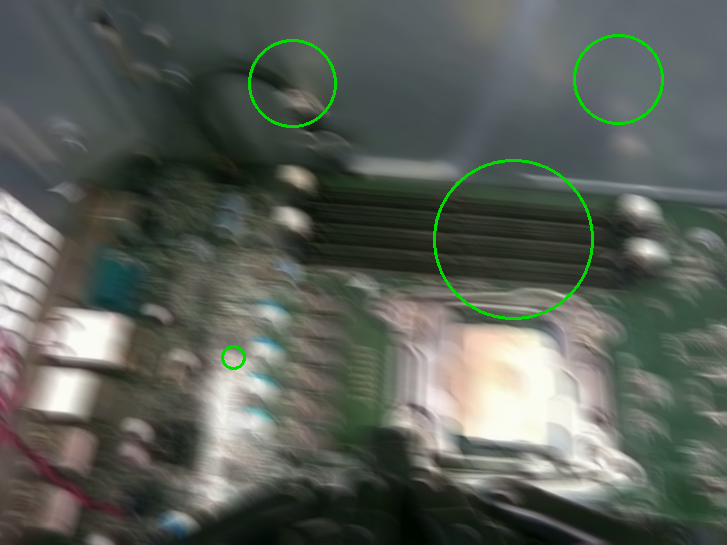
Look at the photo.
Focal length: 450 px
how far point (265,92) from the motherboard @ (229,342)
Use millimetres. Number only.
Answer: 97
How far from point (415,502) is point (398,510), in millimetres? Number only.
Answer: 16
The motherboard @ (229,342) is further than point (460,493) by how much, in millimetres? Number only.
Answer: 73
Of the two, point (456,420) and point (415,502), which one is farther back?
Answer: point (456,420)
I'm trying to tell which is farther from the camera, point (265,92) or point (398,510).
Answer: point (265,92)
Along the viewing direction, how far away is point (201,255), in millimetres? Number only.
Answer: 192
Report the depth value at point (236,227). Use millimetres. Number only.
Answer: 188
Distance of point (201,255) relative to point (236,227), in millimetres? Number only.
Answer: 20
